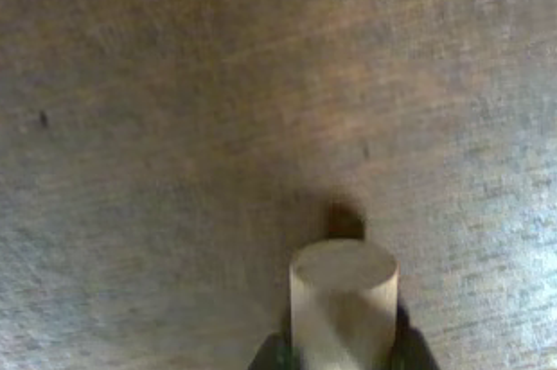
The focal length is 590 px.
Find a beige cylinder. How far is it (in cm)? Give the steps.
Pixel: (342, 272)
Opposite edges: (299, 357), (389, 357)
Size in pixels = 389 - 299 = 90 px
Real size ≈ 1.3 cm
Depth = focal length * real size / size in pixels = 590 * 1.3 / 90 = 8.5 cm
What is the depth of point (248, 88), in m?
0.08
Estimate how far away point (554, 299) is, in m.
0.09
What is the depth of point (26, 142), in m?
0.09
